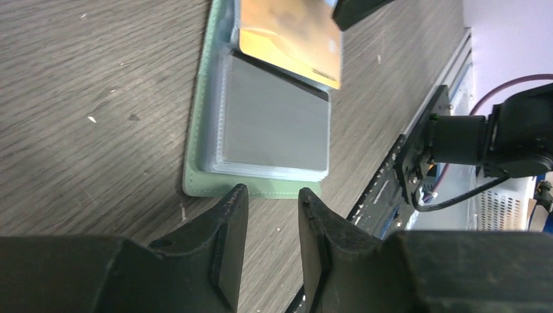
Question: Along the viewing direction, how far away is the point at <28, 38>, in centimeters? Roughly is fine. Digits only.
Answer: 9

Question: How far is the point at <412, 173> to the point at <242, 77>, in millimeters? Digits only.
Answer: 279

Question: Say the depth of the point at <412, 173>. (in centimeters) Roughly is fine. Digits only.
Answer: 34

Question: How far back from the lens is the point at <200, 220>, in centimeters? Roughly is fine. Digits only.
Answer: 10

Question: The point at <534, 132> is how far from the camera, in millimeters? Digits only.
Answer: 273

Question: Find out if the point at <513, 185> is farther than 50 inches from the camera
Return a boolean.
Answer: False

